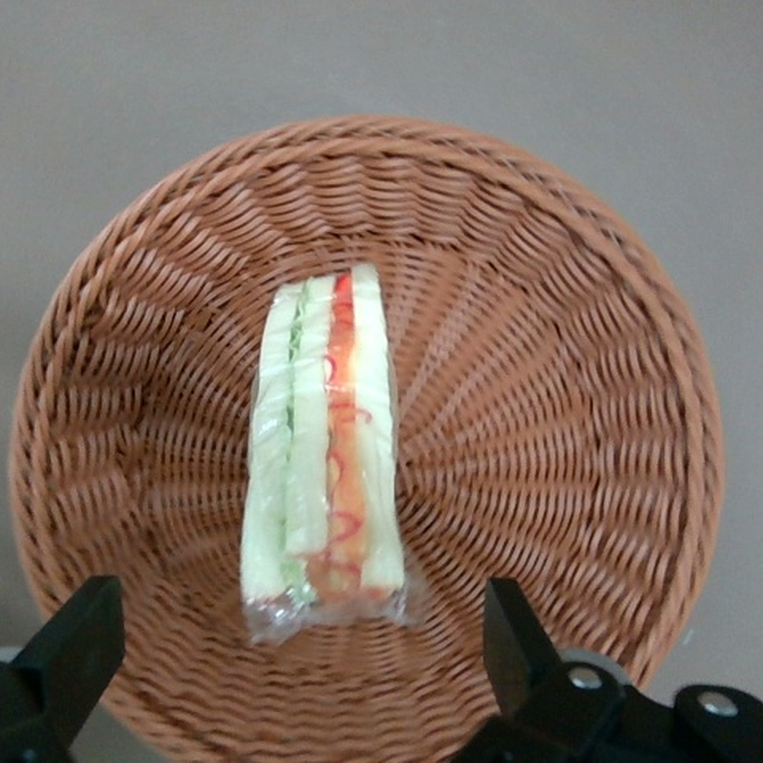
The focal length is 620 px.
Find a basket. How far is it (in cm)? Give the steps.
Location: (161, 317)
Edges: (11, 440), (722, 440)
Span in pixels = 722 - 11 = 711 px
Real span ~ 28.9 cm
Distance from the camera = focal length * real span / span in pixels = 620 * 28.9 / 711 = 25.2 cm
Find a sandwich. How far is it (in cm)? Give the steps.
Location: (326, 445)
Edges: (248, 460), (395, 444)
Span in pixels = sqrt((395 - 248)**2 + (460 - 444)**2) = 148 px
Real span ~ 5.1 cm
Distance from the camera = focal length * real span / span in pixels = 620 * 5.1 / 148 = 21.4 cm
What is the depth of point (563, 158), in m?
0.289
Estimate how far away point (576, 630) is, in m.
0.285
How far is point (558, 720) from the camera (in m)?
0.093
